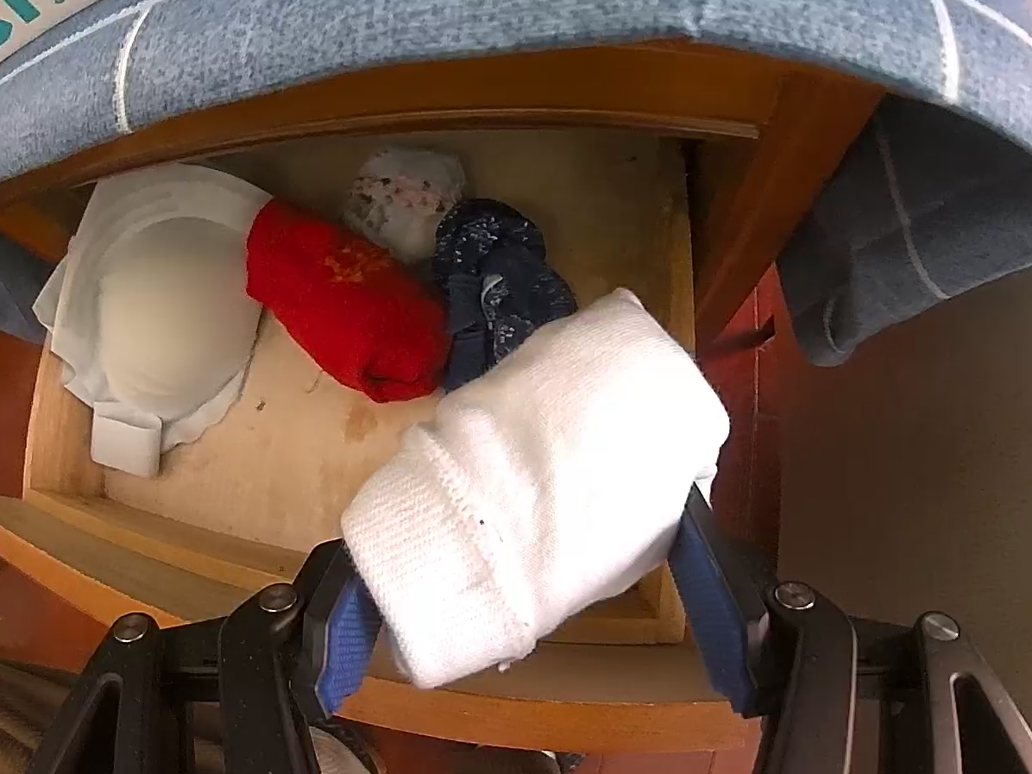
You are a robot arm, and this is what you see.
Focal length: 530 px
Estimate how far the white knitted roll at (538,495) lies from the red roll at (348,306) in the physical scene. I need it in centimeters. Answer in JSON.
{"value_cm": 15.5}
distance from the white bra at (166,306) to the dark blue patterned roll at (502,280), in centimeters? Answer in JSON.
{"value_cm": 18.6}
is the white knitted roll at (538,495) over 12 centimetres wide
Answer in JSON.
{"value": false}
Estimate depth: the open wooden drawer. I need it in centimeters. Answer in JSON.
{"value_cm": 18.2}
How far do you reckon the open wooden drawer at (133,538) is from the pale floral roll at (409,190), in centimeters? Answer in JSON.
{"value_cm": 21.8}
